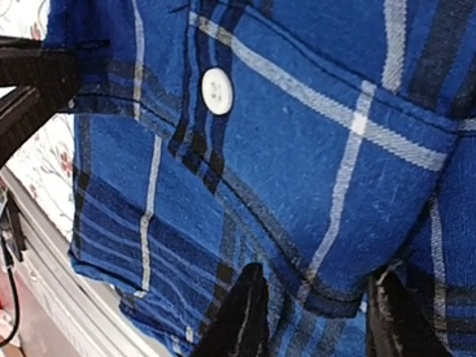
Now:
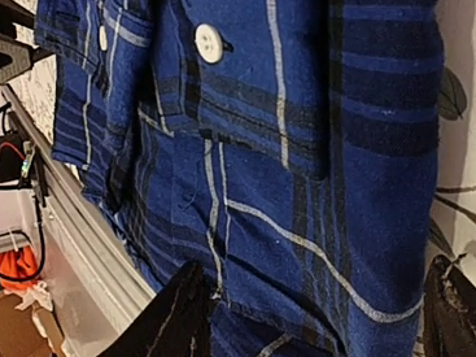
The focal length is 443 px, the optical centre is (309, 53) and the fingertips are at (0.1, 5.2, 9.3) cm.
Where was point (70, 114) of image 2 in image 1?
[112, 224]
